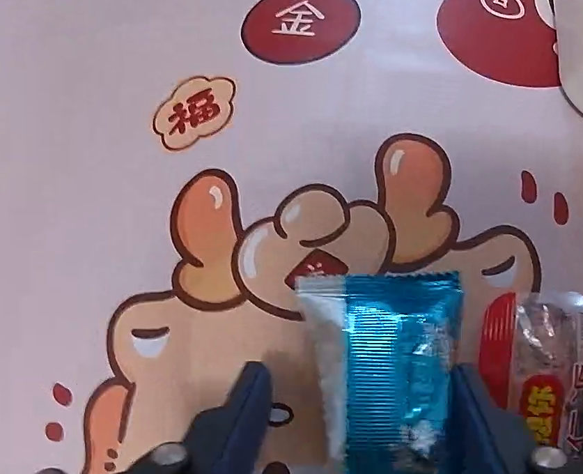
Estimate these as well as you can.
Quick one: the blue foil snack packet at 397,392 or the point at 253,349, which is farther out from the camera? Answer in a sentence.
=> For the point at 253,349 versus the blue foil snack packet at 397,392, the deeper object is the point at 253,349.
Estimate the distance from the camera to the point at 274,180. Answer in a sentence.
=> In camera coordinates, the point at 274,180 has a depth of 0.152m.
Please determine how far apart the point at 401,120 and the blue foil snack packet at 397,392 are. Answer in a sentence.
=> The vector from the point at 401,120 to the blue foil snack packet at 397,392 has a length of 0.103m.
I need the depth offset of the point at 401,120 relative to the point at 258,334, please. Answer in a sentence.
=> The camera's distance to the point at 401,120 is greater than its distance to the point at 258,334 by 0.025m.
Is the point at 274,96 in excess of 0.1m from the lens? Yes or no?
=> yes
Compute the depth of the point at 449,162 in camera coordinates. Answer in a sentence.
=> From the lens, the point at 449,162 is about 0.147m away.
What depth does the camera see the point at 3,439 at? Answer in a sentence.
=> The z-distance from the camera to the point at 3,439 is 0.127m.
